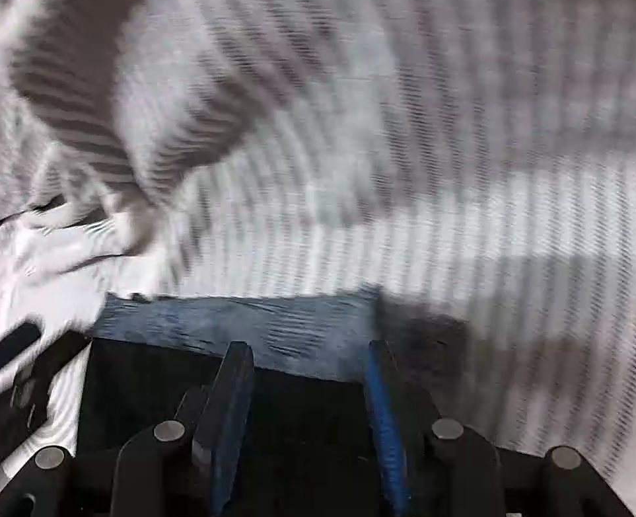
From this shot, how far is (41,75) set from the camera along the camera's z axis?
181mm

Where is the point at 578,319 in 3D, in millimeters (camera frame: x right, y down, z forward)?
(130, 31, 172)

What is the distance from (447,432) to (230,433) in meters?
0.046

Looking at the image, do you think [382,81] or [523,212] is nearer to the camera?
[382,81]

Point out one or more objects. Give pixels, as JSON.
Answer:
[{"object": "pants", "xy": [303, 436]}, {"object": "blue band", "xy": [250, 323]}]

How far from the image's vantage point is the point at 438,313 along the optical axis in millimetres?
210

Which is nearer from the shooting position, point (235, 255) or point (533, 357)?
point (533, 357)

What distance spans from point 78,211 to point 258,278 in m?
0.254

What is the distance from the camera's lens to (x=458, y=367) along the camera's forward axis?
7.80 inches

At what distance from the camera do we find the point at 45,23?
137 mm

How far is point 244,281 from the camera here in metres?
0.288

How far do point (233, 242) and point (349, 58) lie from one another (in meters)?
0.182

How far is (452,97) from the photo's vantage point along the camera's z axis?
0.149m

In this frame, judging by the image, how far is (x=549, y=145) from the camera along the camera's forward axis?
16.1cm

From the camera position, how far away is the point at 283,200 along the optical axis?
25.5cm

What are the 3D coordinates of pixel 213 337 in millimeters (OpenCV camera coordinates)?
(-53, 40, 201)

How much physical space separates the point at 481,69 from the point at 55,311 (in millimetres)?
508

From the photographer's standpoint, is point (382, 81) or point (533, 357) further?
point (533, 357)
